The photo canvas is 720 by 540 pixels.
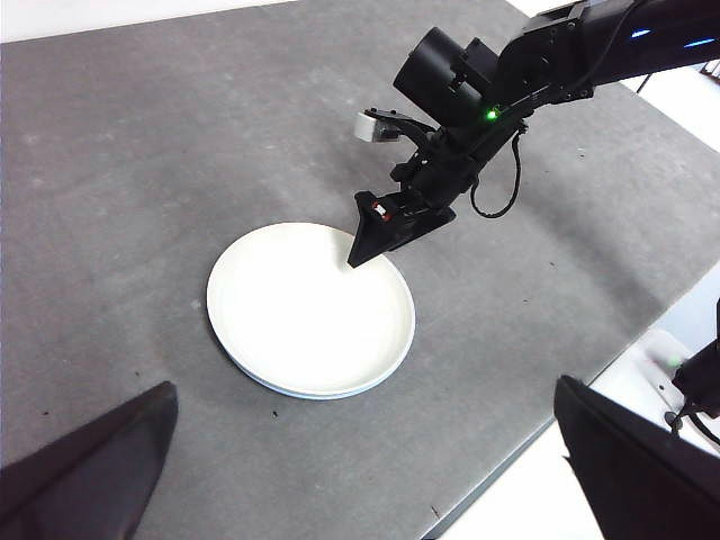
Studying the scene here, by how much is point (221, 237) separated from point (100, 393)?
0.198 m

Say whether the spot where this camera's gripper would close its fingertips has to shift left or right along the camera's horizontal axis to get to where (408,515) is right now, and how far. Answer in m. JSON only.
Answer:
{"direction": "right", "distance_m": 0.032}

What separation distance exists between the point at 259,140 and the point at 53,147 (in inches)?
9.14

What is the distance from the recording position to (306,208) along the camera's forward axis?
61.0 centimetres

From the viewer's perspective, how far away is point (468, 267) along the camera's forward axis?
1.990 feet

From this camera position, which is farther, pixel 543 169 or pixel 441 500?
pixel 543 169

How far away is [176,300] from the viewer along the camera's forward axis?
497 mm

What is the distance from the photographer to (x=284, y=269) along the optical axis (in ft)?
1.753

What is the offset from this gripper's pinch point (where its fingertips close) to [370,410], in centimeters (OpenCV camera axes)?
(0.1, 10.0, 34.9)

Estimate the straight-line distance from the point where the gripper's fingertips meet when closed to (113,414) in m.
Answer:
0.056

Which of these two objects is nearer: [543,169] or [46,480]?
[46,480]

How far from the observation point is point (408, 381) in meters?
0.498

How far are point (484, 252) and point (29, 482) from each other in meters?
0.584

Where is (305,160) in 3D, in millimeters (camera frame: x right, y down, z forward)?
(-81, -142, 660)

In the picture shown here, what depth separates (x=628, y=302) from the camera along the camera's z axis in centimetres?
62.9

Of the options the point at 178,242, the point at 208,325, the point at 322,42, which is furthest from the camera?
the point at 322,42

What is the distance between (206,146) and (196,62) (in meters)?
0.181

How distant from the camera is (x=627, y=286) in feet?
2.118

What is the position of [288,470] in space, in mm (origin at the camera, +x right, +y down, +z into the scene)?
(-66, 166, 424)

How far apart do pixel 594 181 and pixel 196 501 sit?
67.5cm

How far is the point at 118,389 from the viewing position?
0.434 metres

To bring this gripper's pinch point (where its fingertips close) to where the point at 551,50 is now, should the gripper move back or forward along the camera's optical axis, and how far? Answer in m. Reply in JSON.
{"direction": "forward", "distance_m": 0.261}

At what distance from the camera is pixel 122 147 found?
1.979 feet

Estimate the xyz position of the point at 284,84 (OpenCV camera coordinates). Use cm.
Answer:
(-12.3, -27.1, 74.7)

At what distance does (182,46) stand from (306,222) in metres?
0.370

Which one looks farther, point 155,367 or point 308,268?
point 308,268

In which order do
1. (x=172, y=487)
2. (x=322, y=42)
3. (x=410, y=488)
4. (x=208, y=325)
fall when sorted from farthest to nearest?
1. (x=322, y=42)
2. (x=208, y=325)
3. (x=410, y=488)
4. (x=172, y=487)
